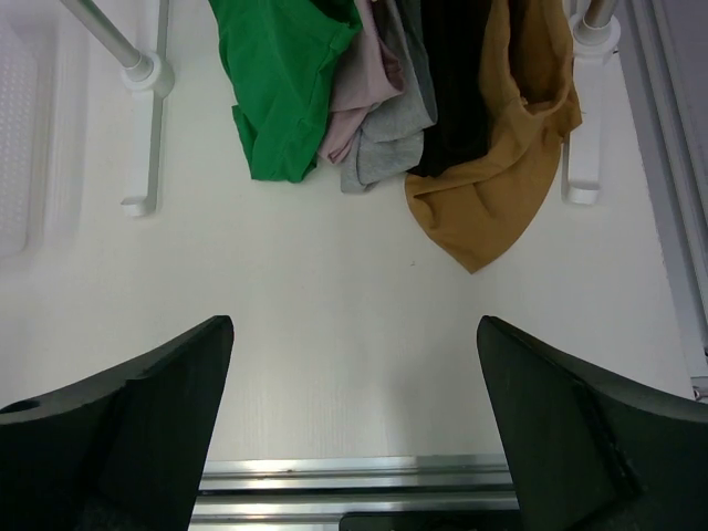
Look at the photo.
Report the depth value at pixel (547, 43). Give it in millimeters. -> ~276 mm.
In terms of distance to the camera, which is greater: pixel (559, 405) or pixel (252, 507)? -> Pixel (252, 507).
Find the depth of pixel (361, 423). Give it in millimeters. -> ~425 mm.
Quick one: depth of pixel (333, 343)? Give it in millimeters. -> ~446 mm.
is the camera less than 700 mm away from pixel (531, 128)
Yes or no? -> Yes.
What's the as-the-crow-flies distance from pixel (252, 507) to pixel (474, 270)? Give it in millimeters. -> ~322 mm.
